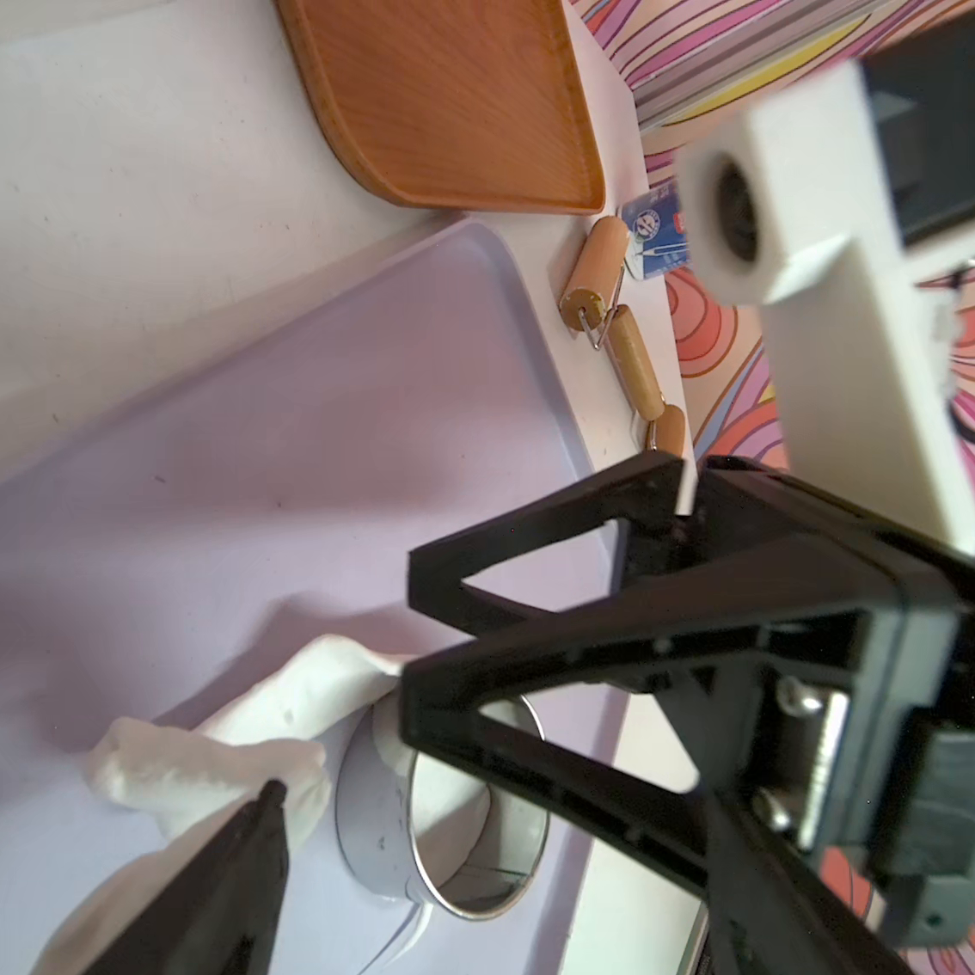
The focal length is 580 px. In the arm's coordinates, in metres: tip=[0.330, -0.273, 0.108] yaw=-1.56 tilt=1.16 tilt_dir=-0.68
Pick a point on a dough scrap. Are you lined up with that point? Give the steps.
Dough scrap: at (233, 755)
Going straight down, the gripper lands at: (187, 793)
Offset right in the picture ≈ -0.005 m, ignoring height (the point only appears right of the landing spot because of the viewpoint)
Offset up in the picture ≈ 0.009 m
Picture right, in the arm's axes = (cos(yaw), sin(yaw)) = (cos(-1.56), sin(-1.56)) = (0.011, -1.000)
Picture up, in the arm's axes = (-sin(yaw), cos(yaw)) = (1.000, 0.011)
Move = offset right × picture right + offset up × picture up = -0.005 × (0.011, -1.000) + 0.009 × (1.000, 0.011) = (0.009, 0.005) m
Target = tip + move = (0.330, -0.273) + (0.009, 0.005) = (0.339, -0.268) m
Distance to move = √(0.009² + 0.005²) = 0.010 m
Lined up (within 0.02 m)? 0.010 < 0.02, so yes
